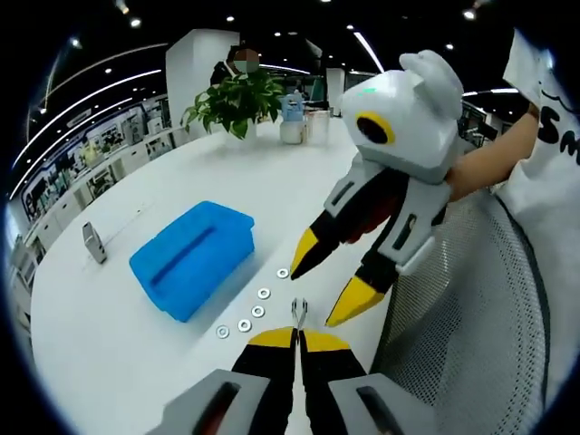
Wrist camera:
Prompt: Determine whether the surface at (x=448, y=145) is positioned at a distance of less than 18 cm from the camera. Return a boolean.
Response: true

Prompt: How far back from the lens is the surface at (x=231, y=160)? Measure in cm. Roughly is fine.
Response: 58 cm, roughly.

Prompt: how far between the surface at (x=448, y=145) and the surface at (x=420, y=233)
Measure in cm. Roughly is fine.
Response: The distance is about 6 cm.

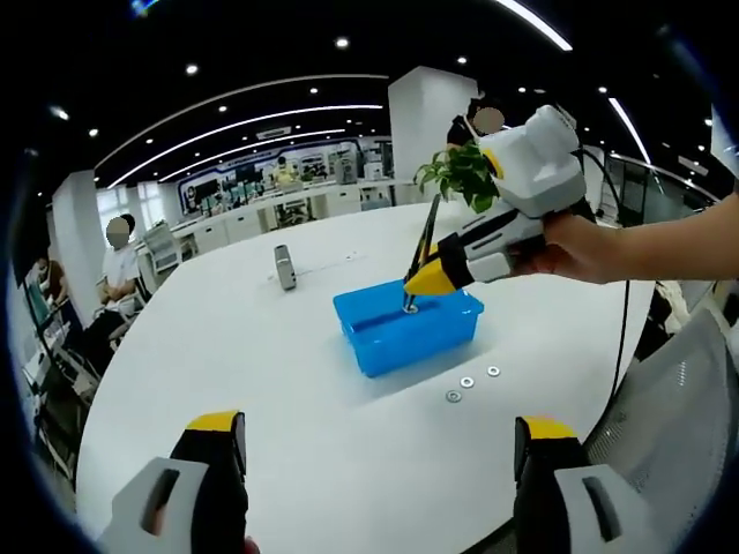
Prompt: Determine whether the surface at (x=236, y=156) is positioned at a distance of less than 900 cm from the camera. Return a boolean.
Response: true

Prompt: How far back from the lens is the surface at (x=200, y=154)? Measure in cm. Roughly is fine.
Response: 326 cm, roughly.

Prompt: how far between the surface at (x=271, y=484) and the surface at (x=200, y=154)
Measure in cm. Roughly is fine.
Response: The distance is about 570 cm.

